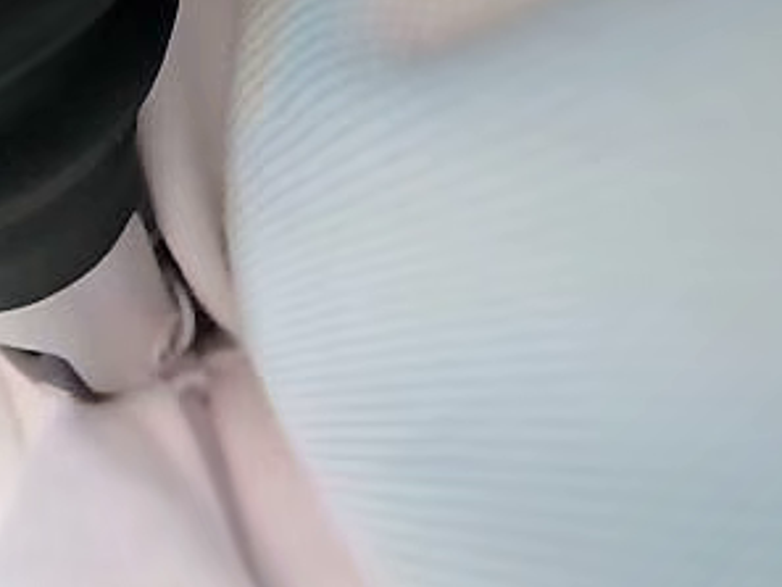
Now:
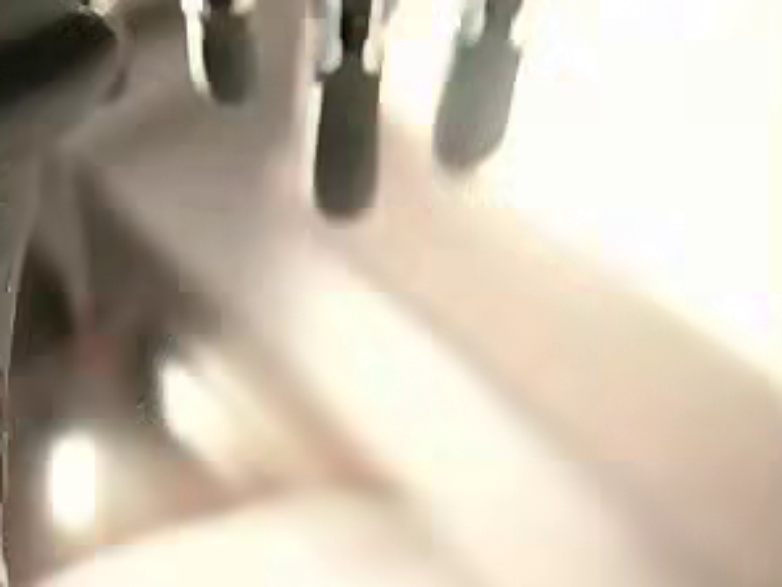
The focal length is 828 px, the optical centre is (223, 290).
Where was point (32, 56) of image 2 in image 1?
on the gripper
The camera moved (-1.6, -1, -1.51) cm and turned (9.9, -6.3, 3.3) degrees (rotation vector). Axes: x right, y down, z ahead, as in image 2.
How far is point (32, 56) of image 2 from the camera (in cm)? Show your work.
Same point in image 1: it moves with the camera, so can't triangulate
Depth ≈ 7.1 cm
